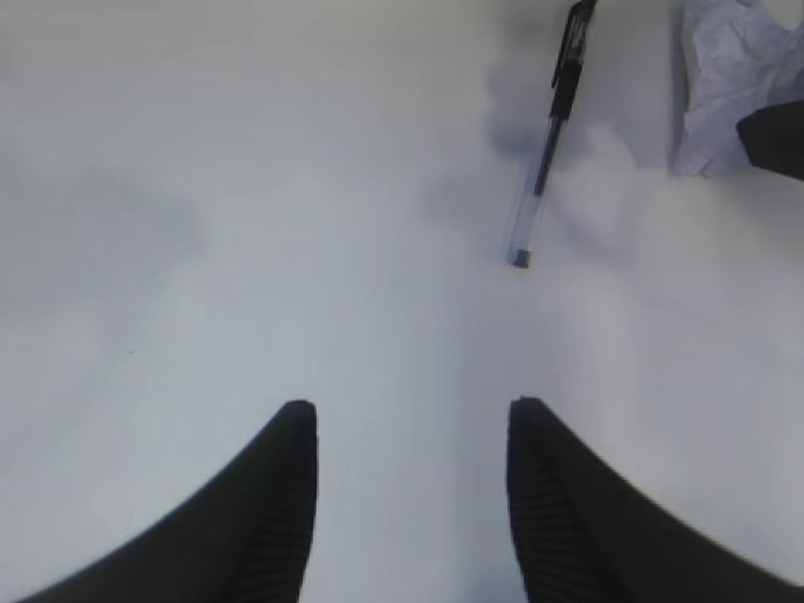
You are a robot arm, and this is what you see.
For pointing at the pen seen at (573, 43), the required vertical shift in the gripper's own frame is up.
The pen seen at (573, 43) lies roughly 11.0 inches from the fingertips.
